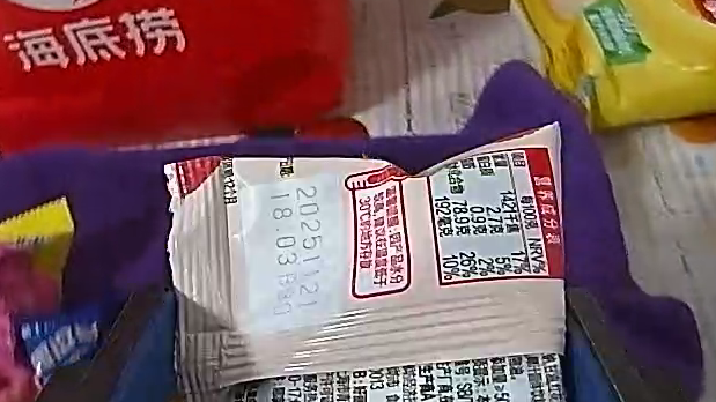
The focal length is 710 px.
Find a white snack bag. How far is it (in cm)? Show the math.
Position in the image: (301, 267)
Opposite edges: (171, 276), (563, 239)
Size in the image = √((563 − 171)² + (276 − 239)²) = 394 px
Real size ≈ 6.5 cm
Depth = focal length × real size ÷ size in the image = 710 × 6.5 ÷ 394 = 11.7 cm
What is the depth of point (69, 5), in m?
0.309
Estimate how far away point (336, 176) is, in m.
0.118
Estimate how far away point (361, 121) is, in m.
0.392
